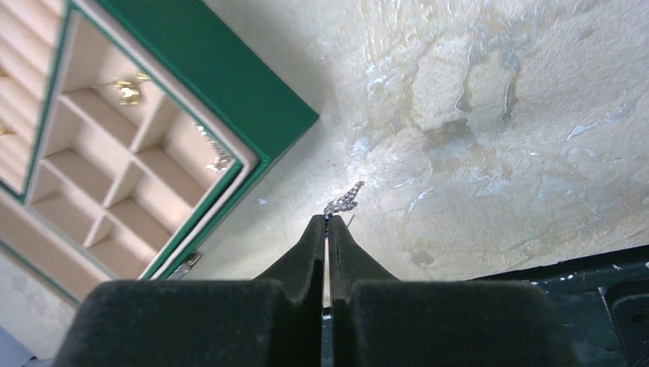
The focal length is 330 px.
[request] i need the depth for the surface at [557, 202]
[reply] 16.3 centimetres
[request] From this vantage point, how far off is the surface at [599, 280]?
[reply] 17.2 centimetres
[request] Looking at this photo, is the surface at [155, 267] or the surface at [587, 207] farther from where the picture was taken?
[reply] the surface at [155, 267]
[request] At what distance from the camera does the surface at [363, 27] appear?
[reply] 15.1 centimetres
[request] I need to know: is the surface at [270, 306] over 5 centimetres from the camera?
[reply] no
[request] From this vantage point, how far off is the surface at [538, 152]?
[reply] 15.4 centimetres
